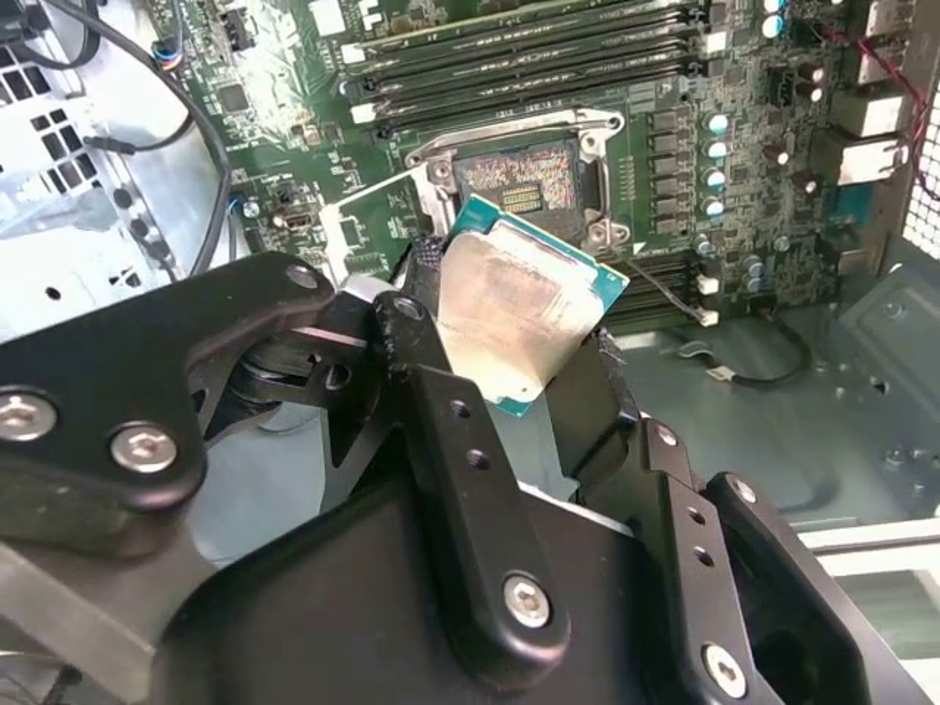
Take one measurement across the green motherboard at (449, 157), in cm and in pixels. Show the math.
Real size ≈ 27.8 cm
Endpoints: (231, 157), (848, 157)
Size in the image = 848 − 231 = 617 px
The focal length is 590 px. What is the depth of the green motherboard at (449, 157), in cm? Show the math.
Depth = focal length × real size ÷ size in the image = 590 × 27.8 ÷ 617 = 26.6 cm
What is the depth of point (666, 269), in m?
0.305
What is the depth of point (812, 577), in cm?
9.4
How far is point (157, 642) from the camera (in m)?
0.054
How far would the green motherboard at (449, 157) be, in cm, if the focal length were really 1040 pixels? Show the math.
Depth = focal length × real size ÷ size in the image = 1040 × 27.8 ÷ 617 = 46.9 cm
